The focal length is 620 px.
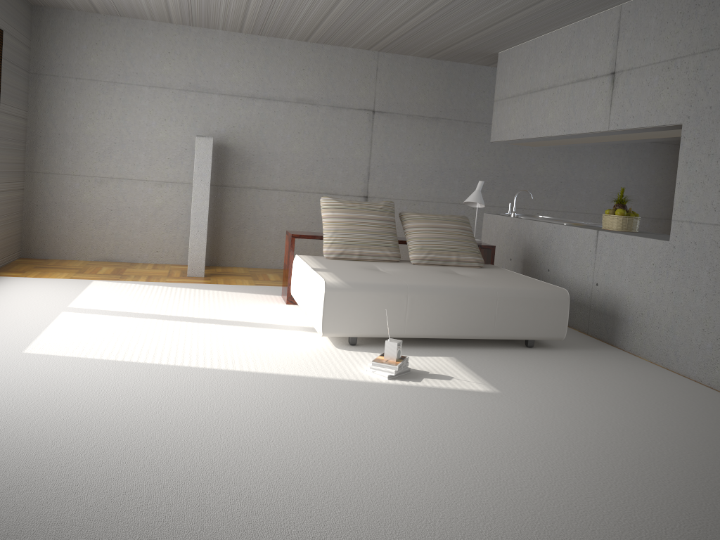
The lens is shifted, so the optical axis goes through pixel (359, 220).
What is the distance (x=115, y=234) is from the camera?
809 centimetres

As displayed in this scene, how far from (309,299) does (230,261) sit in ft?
11.6

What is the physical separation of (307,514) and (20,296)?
4424 mm

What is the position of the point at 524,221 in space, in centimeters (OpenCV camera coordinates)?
(194, 2, 730)

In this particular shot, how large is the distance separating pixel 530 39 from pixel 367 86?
2367 millimetres

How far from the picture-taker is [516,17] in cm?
652

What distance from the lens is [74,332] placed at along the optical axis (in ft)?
15.3

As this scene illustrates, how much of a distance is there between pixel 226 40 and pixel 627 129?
518 centimetres

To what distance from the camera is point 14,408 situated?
10.4 ft

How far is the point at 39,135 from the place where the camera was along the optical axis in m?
7.78

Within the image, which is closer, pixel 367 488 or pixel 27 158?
pixel 367 488

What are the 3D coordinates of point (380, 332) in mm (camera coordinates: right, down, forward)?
(162, 876, 4864)

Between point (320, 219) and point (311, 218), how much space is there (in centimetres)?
12

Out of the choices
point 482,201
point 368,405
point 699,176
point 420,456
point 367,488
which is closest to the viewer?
point 367,488

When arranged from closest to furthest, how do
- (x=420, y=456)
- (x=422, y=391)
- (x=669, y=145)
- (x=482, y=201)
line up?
(x=420, y=456)
(x=422, y=391)
(x=482, y=201)
(x=669, y=145)

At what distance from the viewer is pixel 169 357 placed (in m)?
4.22

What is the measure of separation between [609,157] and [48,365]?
8567 mm

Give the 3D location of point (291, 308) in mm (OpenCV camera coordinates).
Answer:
(-675, 867, 6121)

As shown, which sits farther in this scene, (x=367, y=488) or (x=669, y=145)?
(x=669, y=145)

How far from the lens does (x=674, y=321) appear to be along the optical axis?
16.2 feet

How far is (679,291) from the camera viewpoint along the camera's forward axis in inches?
193

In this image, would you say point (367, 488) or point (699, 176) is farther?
point (699, 176)

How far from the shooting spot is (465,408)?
370 centimetres
